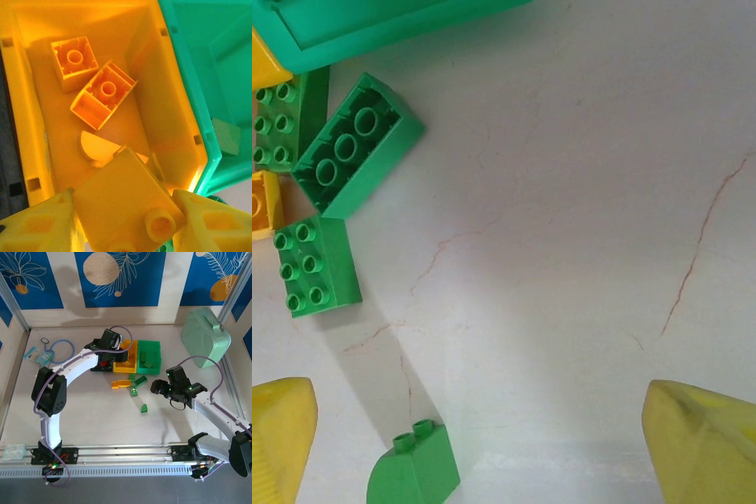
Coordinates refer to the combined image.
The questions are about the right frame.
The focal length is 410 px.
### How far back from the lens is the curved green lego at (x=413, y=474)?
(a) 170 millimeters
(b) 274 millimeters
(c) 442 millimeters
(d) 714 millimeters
(a) 170 millimeters

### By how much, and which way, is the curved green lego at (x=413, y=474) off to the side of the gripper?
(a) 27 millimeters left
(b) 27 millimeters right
(a) 27 millimeters left

